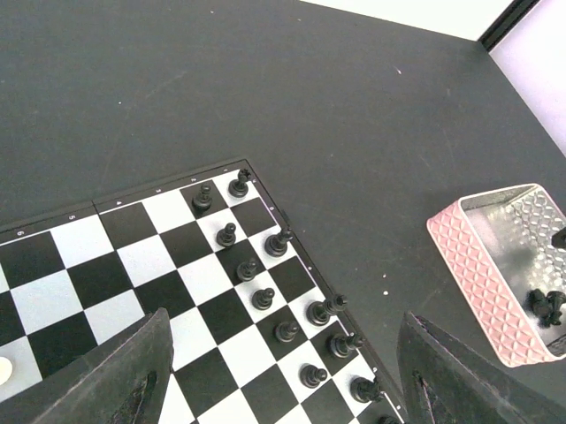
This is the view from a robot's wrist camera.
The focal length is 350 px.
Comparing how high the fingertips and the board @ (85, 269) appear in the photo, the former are lower.
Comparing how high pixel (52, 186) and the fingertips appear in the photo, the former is higher.
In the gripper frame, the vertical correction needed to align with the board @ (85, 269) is 2.5 inches down.
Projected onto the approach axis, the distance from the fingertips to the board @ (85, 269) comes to 4.8 inches.
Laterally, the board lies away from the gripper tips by 5.4 inches to the left.
